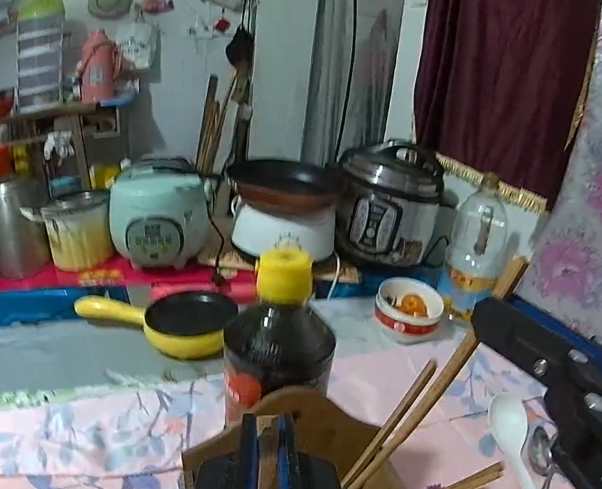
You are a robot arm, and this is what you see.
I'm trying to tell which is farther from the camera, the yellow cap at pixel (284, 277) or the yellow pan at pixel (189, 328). the yellow pan
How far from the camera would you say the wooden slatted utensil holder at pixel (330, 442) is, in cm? 24.3 cm
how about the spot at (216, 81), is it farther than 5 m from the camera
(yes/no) no
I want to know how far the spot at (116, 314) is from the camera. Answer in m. 0.591 m
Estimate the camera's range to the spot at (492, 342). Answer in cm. 12.9 cm
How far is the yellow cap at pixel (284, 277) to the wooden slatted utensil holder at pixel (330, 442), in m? 0.118 m
